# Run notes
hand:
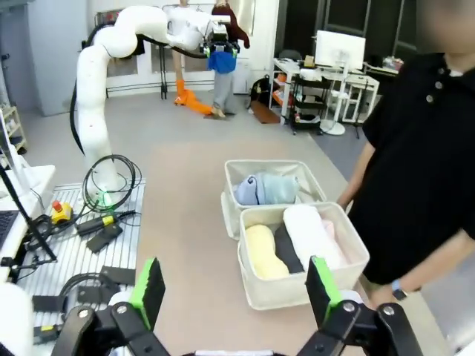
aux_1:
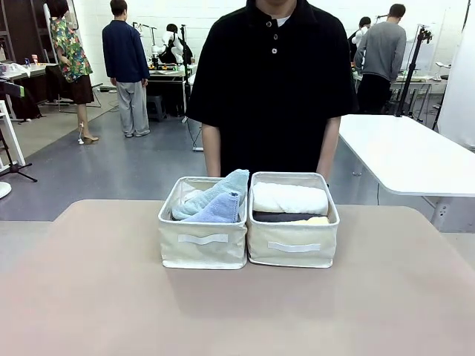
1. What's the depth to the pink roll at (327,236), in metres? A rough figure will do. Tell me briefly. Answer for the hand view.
The depth is 0.7 m.
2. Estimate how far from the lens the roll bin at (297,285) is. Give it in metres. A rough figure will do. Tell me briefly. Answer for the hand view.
Roughly 0.5 m.
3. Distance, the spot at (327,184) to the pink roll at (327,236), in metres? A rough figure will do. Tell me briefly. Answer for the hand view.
roughly 1.9 m
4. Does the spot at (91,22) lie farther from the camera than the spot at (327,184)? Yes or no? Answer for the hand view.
Yes.
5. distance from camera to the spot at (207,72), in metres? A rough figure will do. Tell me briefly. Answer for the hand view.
4.0 m.
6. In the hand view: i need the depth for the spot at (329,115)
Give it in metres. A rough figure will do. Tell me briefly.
The camera is 3.4 m from the spot at (329,115).
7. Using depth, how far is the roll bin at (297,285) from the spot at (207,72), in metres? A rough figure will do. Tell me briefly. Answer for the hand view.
It comes to 4.0 m.
